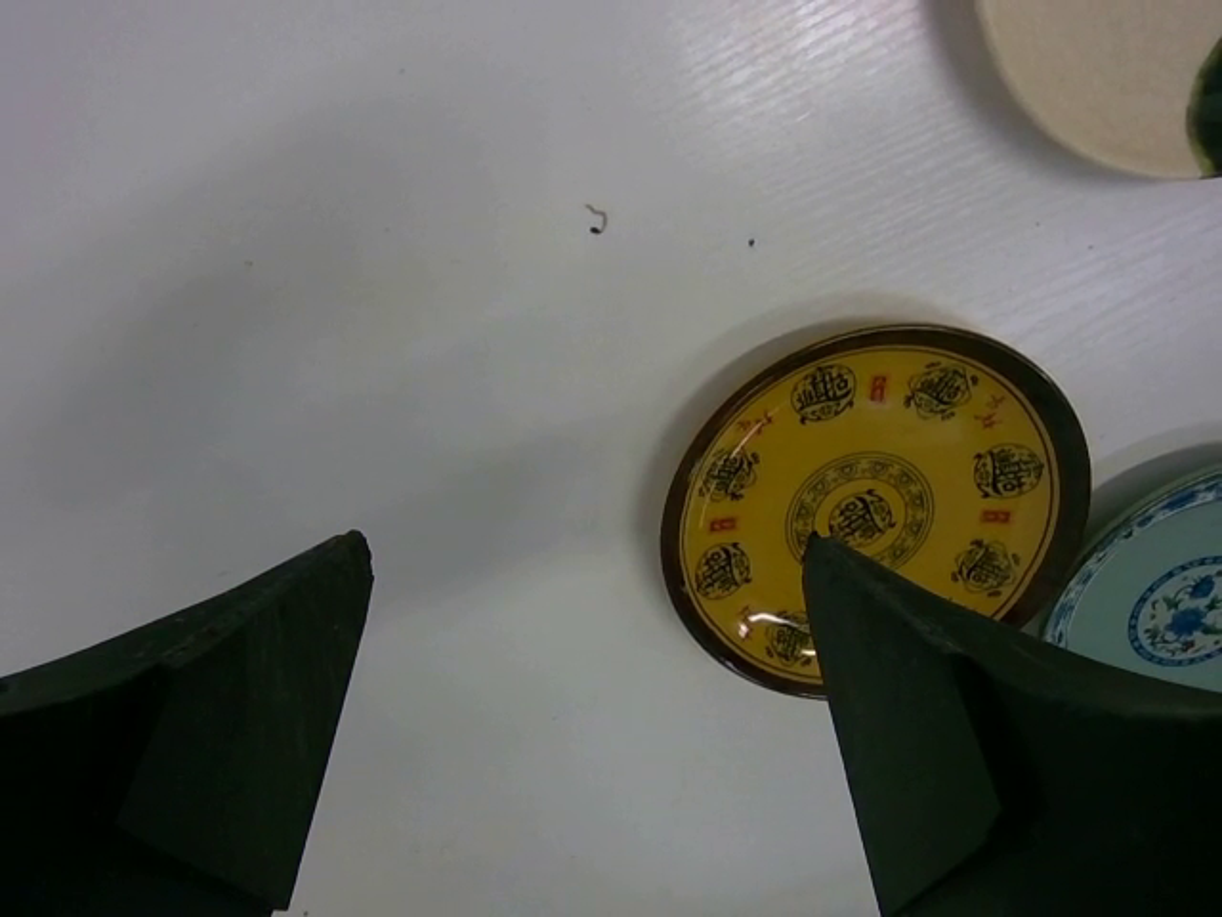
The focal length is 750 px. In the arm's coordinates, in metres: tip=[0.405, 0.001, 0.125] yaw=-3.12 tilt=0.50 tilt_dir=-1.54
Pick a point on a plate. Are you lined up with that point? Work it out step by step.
Plate: at (919, 444)
Where the gripper would land: (598, 392)
Error right in the image ≈ 0.113 m
Error up in the image ≈ -0.019 m
Image right, in the arm's axes = (cos(yaw), sin(yaw)) = (cos(-3.12), sin(-3.12)) = (-1.000, -0.022)
Image up, in the arm's axes = (-sin(yaw), cos(yaw)) = (0.022, -1.000)
Move = error right × image right + error up × image up = 0.113 × (-1.000, -0.022) + (-0.019) × (0.022, -1.000) = (-0.113, 0.017) m
Goal = tip + move = (0.405, 0.001) + (-0.113, 0.017) = (0.292, 0.018) m
Length of the move = √((-0.113)² + 0.017²) = 0.114 m
Lined up (within 0.02 m)? 0.114 ≥ 0.02, so no
